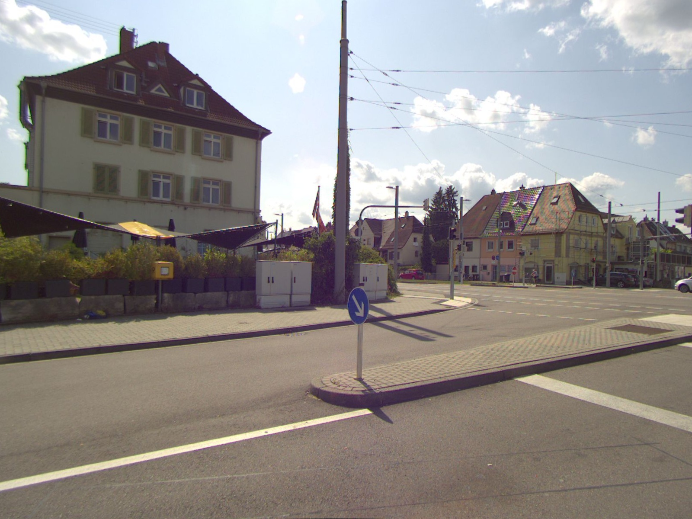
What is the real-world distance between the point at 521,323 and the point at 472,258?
53998mm

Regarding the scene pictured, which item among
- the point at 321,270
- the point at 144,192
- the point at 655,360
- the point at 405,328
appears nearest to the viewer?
the point at 655,360

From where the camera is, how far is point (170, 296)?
1223cm

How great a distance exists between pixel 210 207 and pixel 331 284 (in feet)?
47.2

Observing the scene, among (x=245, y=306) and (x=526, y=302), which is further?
(x=526, y=302)

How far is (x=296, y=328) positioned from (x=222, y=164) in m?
21.1

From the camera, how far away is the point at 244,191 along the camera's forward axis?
1159 inches

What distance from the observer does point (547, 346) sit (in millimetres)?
6849

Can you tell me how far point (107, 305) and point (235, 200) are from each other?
1871 centimetres

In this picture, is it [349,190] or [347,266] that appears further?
[349,190]

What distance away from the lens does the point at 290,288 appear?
47.6 ft

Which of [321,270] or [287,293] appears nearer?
[287,293]

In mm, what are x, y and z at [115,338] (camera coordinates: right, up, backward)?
(-4367, -1437, -7969)

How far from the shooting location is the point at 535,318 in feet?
37.7

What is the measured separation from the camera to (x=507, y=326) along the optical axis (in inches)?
396

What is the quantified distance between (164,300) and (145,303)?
20.3 inches

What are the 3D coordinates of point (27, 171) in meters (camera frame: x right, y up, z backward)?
(-19.66, 5.18, -25.93)

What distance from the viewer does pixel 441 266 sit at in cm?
6800

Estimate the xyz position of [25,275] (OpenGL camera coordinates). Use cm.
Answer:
(-771, -36, -1009)

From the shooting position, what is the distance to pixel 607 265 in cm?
4725

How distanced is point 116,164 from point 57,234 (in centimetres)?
495

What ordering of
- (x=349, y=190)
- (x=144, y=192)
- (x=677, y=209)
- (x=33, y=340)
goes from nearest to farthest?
(x=33, y=340) < (x=677, y=209) < (x=349, y=190) < (x=144, y=192)

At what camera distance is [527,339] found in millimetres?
7378
